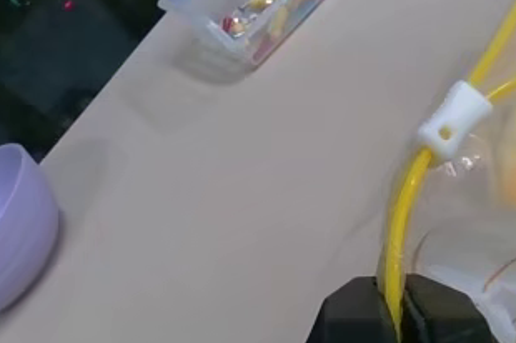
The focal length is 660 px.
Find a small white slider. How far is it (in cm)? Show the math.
Pixel: (448, 122)
Edge pixels: (431, 147), (478, 91)
Apparent size = sqrt((478 - 431)**2 + (147 - 91)**2) = 73 px
True size ~ 1.2 cm
Depth = focal length * true size / apparent size = 660 * 1.2 / 73 = 10.8 cm
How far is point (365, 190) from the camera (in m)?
0.289
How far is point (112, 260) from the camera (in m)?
0.383
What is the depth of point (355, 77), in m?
0.350
